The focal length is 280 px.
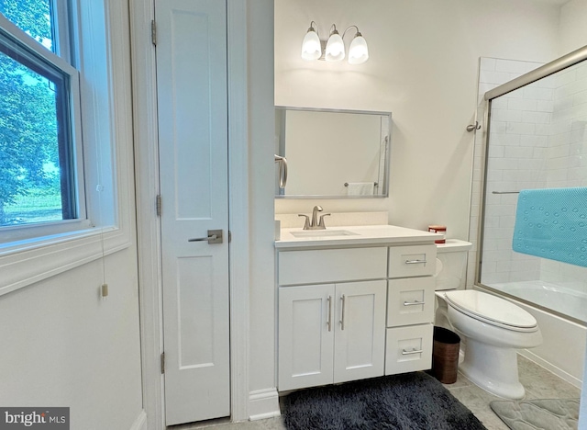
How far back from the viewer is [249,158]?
1.30 m

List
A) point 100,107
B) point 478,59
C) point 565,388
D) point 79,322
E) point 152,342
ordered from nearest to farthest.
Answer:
1. point 79,322
2. point 100,107
3. point 152,342
4. point 565,388
5. point 478,59

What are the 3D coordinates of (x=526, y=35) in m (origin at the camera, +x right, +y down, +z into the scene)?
(1.86, -1.44, 2.25)

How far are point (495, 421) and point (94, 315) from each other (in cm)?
184

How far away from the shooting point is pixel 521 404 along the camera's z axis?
4.88ft

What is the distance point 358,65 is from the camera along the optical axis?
1974 mm

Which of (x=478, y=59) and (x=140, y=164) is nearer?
(x=140, y=164)

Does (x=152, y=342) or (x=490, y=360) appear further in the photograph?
(x=490, y=360)

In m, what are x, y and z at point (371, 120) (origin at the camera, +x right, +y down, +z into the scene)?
(0.56, -0.68, 2.02)

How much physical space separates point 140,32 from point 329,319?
1551 mm

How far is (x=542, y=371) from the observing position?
179 centimetres

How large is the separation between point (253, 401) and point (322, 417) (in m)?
0.35

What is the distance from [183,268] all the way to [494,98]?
8.35 ft

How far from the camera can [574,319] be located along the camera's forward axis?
1.71m

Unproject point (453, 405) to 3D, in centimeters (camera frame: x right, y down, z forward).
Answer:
(83, 99, 146)

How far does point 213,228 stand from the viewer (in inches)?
50.6

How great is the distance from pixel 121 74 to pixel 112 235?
62 centimetres

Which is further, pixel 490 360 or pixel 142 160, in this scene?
pixel 490 360

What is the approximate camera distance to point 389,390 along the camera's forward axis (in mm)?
1582

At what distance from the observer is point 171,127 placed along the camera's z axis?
122 centimetres

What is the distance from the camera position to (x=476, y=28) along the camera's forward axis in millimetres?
2156

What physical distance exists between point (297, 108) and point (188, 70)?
0.82 m

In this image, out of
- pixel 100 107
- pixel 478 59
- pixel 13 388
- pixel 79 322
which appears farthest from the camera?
pixel 478 59
